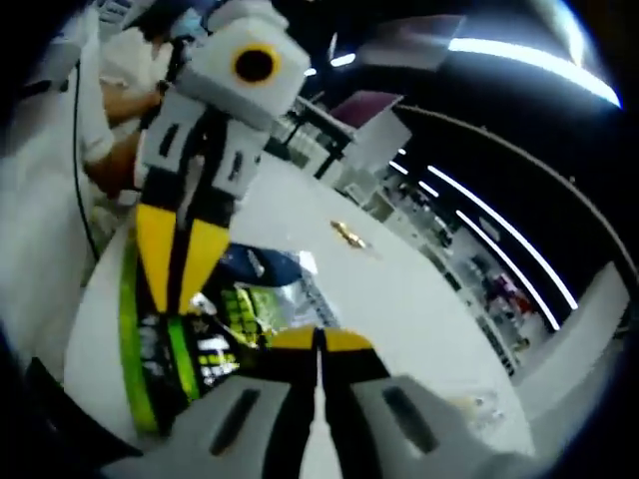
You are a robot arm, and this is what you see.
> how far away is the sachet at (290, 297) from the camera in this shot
157mm.
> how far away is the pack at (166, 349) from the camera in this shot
67mm.
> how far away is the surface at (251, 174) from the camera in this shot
136mm.
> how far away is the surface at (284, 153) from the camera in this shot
527mm.
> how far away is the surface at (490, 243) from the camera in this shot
3708mm.
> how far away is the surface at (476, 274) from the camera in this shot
3713mm.
